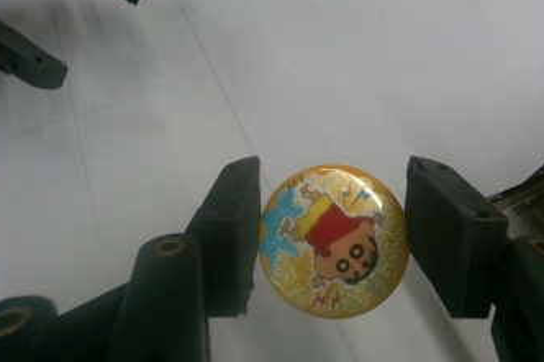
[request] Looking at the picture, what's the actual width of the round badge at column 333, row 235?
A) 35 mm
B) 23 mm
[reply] A
